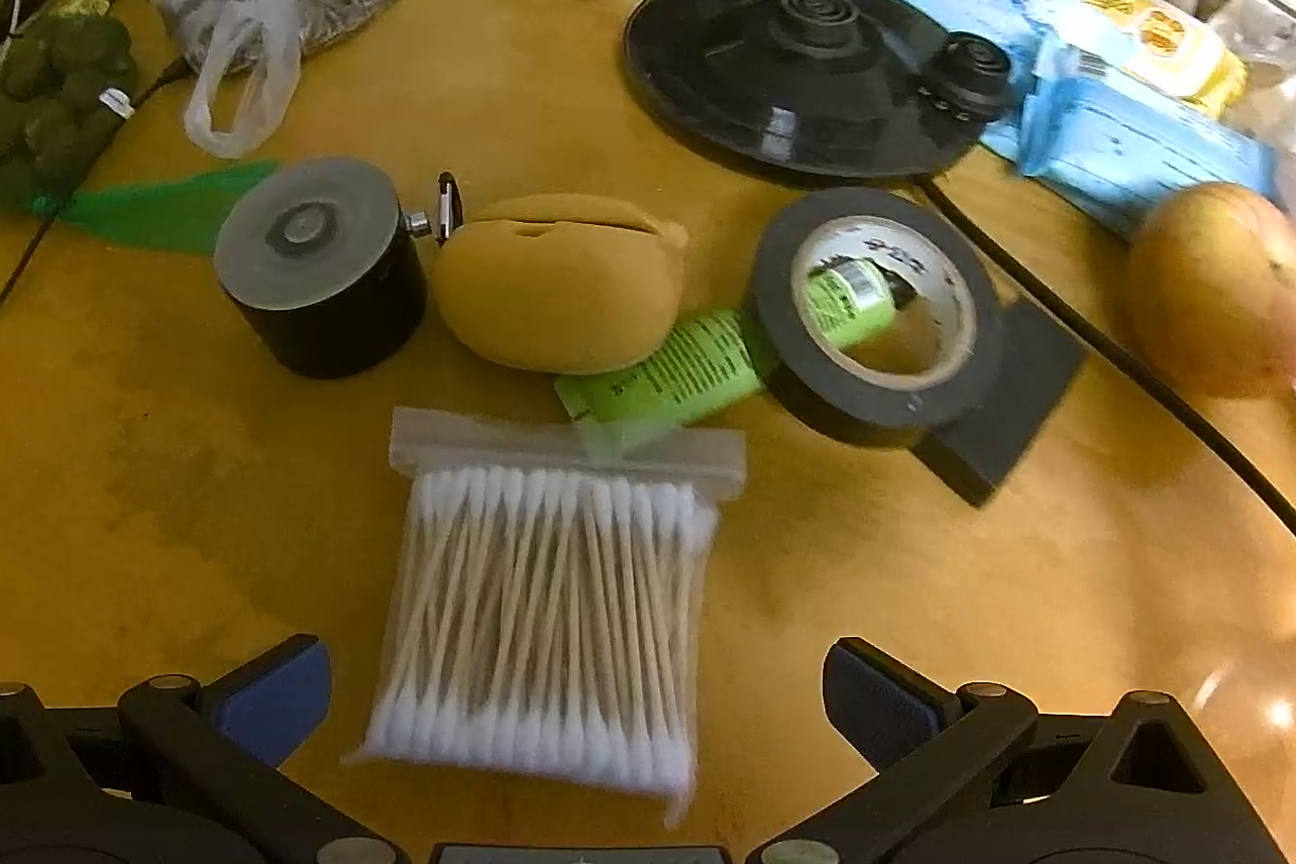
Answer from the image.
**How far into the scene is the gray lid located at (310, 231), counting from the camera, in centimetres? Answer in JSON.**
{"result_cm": 18.3}

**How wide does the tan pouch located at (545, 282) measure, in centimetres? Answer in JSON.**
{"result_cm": 6.3}

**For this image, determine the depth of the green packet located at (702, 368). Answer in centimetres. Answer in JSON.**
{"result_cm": 20.1}

